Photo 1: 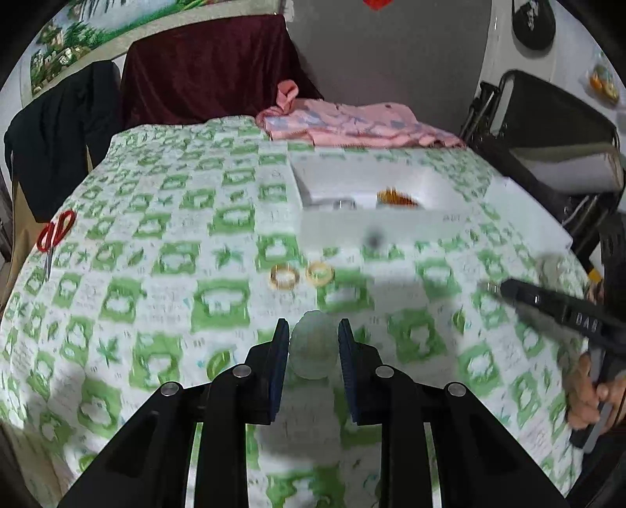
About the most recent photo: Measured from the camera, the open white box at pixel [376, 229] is 0.210 metres away.
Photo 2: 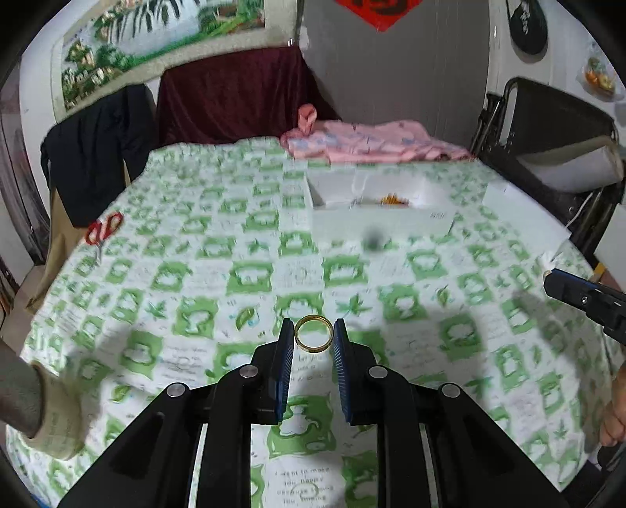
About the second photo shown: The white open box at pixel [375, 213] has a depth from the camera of 0.254 metres.
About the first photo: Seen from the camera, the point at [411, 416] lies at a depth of 0.054 metres.
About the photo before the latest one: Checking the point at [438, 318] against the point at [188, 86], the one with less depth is the point at [438, 318].
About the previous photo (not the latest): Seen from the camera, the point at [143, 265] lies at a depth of 0.181 metres.
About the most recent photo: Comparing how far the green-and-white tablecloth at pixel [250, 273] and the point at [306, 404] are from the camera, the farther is the green-and-white tablecloth at pixel [250, 273].
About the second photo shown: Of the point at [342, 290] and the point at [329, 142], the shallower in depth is the point at [342, 290].
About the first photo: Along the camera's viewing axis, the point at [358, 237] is 0.213 metres out.
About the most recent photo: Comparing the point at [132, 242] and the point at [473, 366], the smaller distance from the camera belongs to the point at [473, 366].
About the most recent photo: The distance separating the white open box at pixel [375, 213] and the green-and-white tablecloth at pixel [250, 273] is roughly 0.147 metres.
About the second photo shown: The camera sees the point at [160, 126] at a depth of 0.523 metres.
